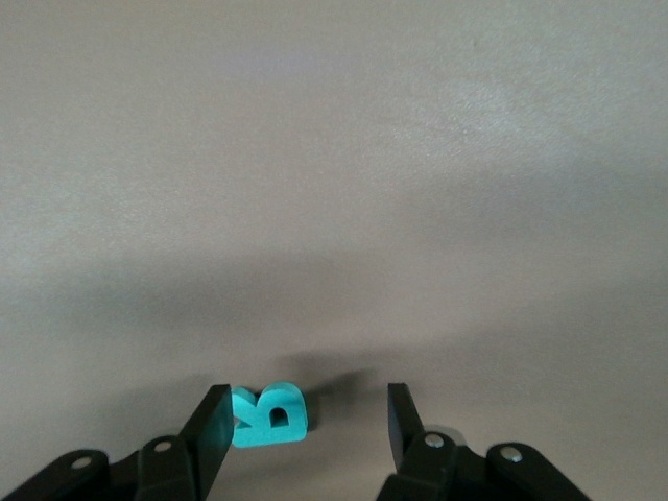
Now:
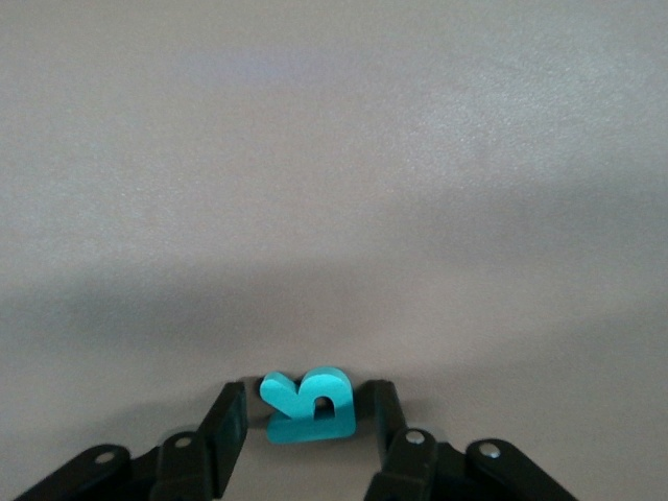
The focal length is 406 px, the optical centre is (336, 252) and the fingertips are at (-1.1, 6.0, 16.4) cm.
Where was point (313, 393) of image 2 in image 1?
[269, 405]
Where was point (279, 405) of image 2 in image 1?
[241, 415]
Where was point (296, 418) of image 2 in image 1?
[256, 426]
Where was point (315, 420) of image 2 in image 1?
[272, 427]
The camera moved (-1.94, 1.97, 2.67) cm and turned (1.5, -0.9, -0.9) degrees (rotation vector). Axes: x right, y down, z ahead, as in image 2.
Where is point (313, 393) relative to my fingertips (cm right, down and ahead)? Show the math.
Same point in image 1: (269, 405)
Lens distortion: small
Without the rotation = (269, 405) rotated by (-1.5, 0.9, 0.9) degrees = (272, 416)
Disparity in x = 272 - 313 = -41 px
Pixels from centre = 272 - 336 = -64 px
Depth = (focal length · move right - pixels from centre · move ahead) / disparity = (406 · (-1.94) - (-64) · 2.67) / (-41) = (-787.64 - (-170.88)) / (-41) = -616.76 / (-41) = 15.0 cm
Right of the camera = (x - centre x) · depth / focal length = (313 - 336) · 15.0 / 406 = -0.8 cm
Down from the camera = (y - centre y) · depth / focal length = (393 - 252) · 15.0 / 406 = 5.2 cm
From the fingertips = (right, down, depth) - fingertips = (-0.8, 5.2, 15.0) - (-1.1, 6.0, 16.4) = (0.3, -0.8, -1.4) cm
Would closing now pinch that exact spot? yes
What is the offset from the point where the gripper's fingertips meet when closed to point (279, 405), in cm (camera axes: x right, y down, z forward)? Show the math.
Same point in image 1: (241, 415)
Lens distortion: small
Without the rotation = (241, 415) rotated by (-1.5, 0.9, 0.9) degrees = (244, 425)
Disparity in x = 244 - 279 = -35 px
Pixels from centre = 244 - 336 = -92 px
Depth = (focal length · move right - pixels from centre · move ahead) / disparity = (406 · (-1.94) - (-92) · 2.67) / (-35) = (-787.64 - (-245.64)) / (-35) = -542 / (-35) = 15.5 cm
Right of the camera = (x - centre x) · depth / focal length = (279 - 336) · 15.5 / 406 = -2.2 cm
Down from the camera = (y - centre y) · depth / focal length = (405 - 252) · 15.5 / 406 = 5.8 cm
From the fingertips = (right, down, depth) - fingertips = (-2.2, 5.8, 15.5) - (-1.1, 6.0, 16.4) = (-1.1, -0.2, -0.9) cm
Would closing now pinch that exact spot? yes
